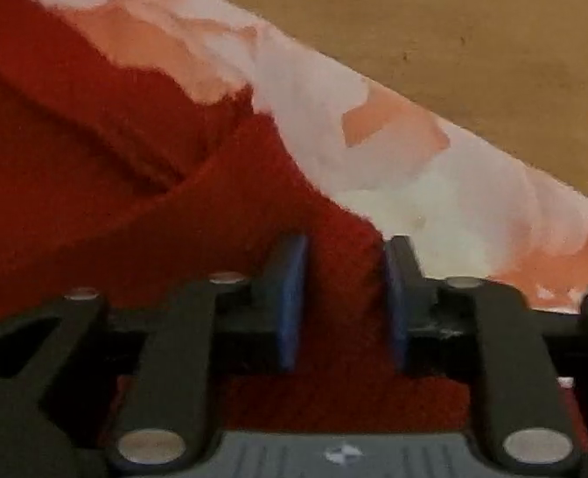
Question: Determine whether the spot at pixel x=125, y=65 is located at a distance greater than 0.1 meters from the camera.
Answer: yes

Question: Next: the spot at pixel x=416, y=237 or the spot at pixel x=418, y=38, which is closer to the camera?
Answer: the spot at pixel x=416, y=237

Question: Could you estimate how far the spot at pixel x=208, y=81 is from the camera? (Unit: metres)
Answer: 0.199 meters

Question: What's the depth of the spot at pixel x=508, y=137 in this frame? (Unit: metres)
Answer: 0.237 meters

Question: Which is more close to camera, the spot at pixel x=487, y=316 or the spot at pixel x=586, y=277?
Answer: the spot at pixel x=487, y=316

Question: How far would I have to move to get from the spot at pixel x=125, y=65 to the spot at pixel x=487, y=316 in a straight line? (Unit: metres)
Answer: 0.148 meters

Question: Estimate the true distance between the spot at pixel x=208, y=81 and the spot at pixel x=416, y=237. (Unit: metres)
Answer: 0.079 meters

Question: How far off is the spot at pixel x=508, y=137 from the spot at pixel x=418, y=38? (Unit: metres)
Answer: 0.057 meters

